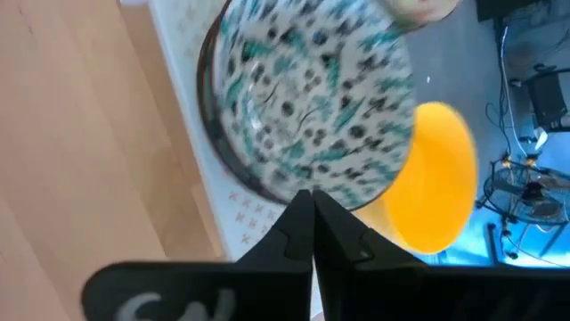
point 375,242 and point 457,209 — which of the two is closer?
point 375,242

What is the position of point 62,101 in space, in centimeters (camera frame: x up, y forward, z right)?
(5.0, 24.3, -18.9)

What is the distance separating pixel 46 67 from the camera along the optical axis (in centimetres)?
24.0

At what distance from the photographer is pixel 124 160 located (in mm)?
264

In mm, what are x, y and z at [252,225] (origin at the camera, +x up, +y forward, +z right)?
(-40, 179, -20)

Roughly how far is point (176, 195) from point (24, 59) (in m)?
0.166

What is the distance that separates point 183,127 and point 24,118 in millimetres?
124

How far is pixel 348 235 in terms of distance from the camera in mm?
70

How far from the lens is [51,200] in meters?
0.233

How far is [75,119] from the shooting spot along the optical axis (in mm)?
247

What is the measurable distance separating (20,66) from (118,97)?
7.1cm

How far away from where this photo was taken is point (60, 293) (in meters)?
0.231

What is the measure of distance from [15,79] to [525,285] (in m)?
0.322

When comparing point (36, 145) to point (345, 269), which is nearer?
point (345, 269)

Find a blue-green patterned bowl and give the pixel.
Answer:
[306, 98]

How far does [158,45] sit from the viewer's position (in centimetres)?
28.9

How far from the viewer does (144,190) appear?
272 mm

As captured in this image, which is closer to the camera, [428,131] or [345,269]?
[345,269]
